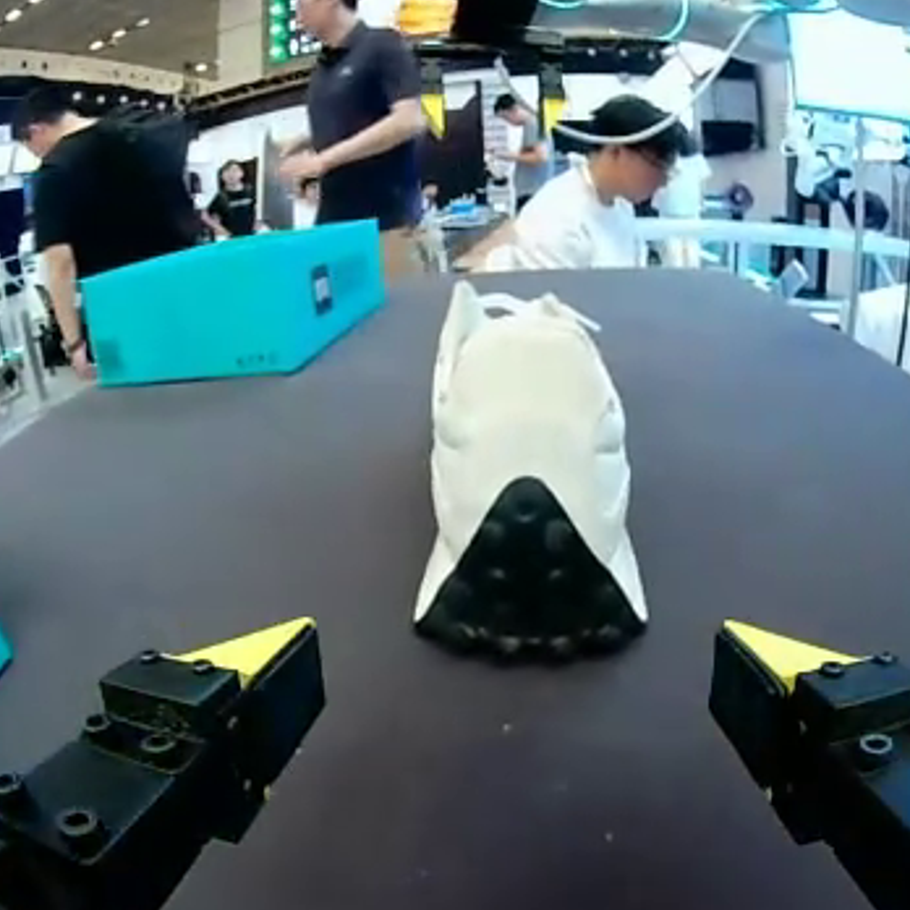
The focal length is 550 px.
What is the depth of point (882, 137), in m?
2.43
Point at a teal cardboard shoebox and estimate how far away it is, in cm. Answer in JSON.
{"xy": [244, 304], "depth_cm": 51.2}
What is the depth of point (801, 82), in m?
1.14
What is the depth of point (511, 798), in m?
0.14
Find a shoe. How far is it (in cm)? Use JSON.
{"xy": [534, 576], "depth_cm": 17.2}
